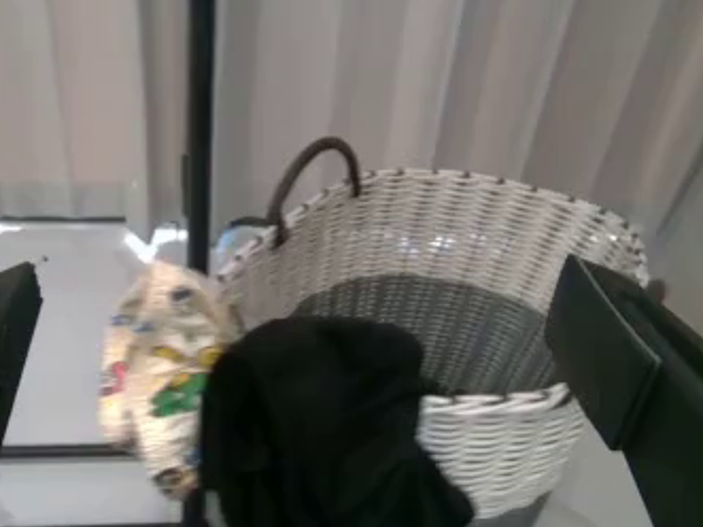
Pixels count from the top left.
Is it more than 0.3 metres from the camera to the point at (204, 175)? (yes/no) yes
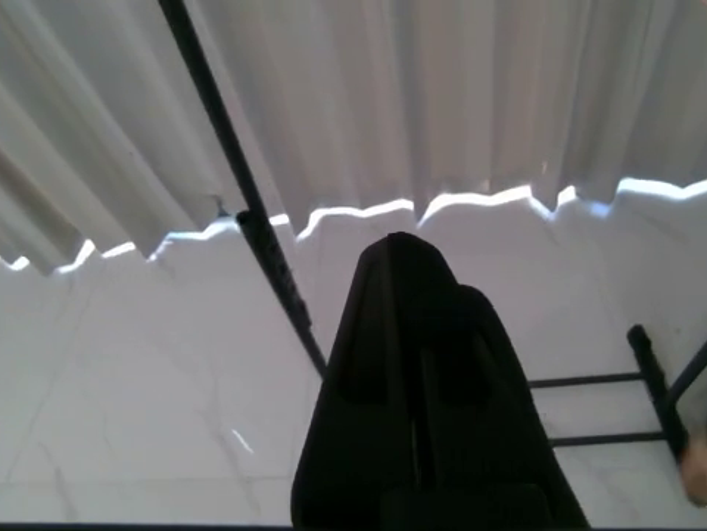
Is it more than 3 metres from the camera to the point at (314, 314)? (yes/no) no
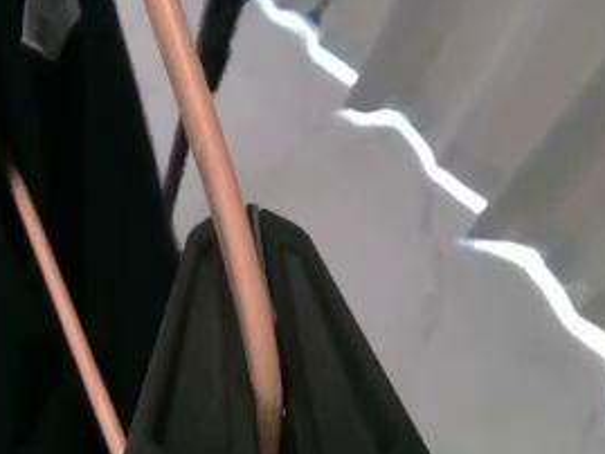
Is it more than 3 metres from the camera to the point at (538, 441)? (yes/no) no
